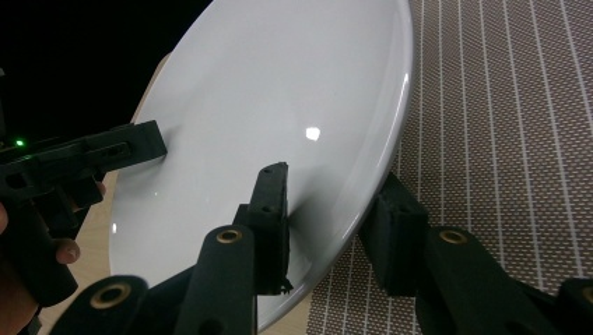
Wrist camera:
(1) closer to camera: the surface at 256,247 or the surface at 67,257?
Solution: surface at 256,247
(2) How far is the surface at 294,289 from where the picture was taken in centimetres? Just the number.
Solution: 8.3
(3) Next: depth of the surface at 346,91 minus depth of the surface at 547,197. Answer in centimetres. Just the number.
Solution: -2.9
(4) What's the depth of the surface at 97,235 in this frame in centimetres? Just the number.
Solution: 44.5
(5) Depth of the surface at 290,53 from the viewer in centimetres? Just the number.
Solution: 14.6
